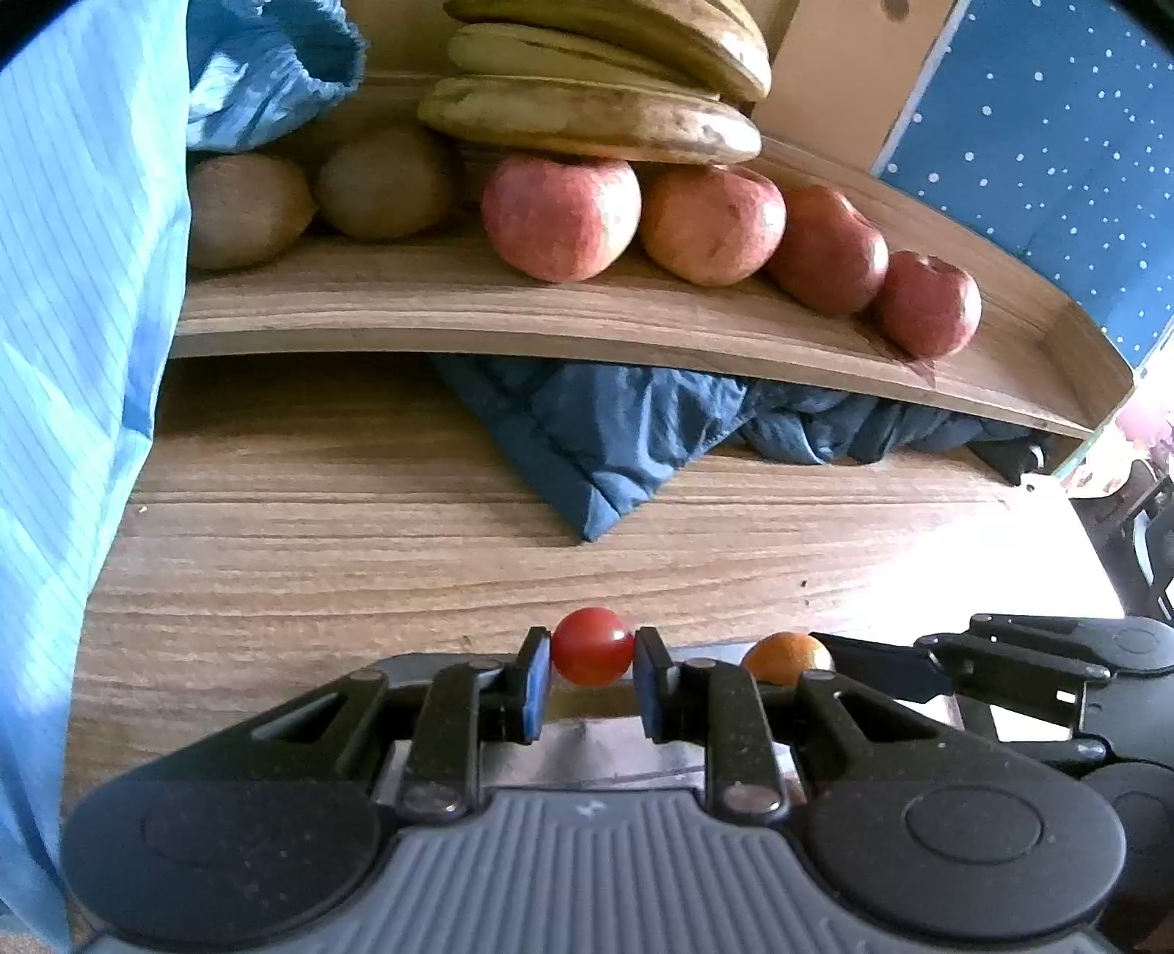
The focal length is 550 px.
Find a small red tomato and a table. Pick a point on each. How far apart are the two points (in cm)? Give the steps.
Small red tomato: pixel (593, 646), depth ~ 14.1 cm
Table: pixel (367, 529), depth ~ 20.2 cm
Difference across the image ~ 9.3 cm
Depth difference = 20.2 - 14.1 = 6.1 cm
Straight-line distance = sqrt(difference across the image**2 + depth difference**2) = sqrt(9.3**2 + 6.1**2) = 11.1 cm
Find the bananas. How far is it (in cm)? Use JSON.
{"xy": [588, 122], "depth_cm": 15.0}
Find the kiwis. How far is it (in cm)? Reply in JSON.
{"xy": [243, 210], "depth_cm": 15.2}
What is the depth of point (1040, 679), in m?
0.111
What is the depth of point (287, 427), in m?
0.217
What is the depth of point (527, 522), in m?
0.223
